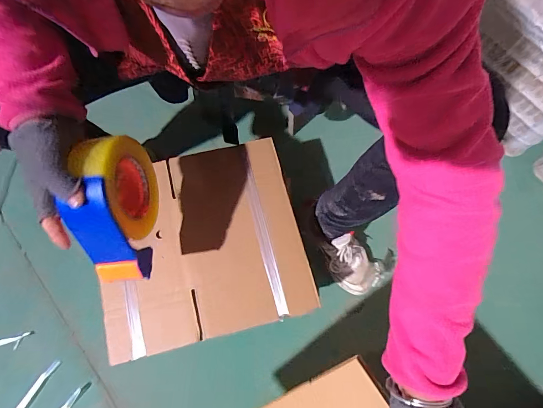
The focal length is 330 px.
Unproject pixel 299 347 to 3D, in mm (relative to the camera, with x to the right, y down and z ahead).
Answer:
(60, 309, 706)

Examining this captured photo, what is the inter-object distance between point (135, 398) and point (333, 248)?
0.51 m

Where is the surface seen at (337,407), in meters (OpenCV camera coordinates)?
(0.104, 0.319, 0.515)

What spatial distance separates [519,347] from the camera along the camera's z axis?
0.78 meters

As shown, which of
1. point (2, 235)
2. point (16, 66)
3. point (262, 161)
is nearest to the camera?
point (16, 66)

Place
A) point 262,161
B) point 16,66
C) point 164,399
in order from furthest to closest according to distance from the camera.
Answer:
point 164,399, point 262,161, point 16,66

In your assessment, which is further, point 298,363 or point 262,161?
point 298,363

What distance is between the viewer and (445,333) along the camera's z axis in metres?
0.32

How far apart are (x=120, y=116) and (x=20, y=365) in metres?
0.57

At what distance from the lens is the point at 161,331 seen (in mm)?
522

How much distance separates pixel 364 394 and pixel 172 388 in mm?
411

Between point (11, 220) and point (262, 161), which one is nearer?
point (262, 161)

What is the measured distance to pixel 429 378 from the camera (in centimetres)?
31.9

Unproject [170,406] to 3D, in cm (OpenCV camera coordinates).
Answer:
(-21.0, 41.9, 68.1)

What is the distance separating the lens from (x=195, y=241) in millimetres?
561

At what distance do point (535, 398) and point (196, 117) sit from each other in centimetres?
94.4

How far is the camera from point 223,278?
1.764ft

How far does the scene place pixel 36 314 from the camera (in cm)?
71.6

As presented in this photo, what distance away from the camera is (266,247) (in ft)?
1.84

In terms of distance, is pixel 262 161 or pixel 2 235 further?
pixel 2 235

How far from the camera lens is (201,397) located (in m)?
0.69

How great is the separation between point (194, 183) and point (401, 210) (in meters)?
0.36

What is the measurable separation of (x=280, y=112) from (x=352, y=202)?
0.39 m
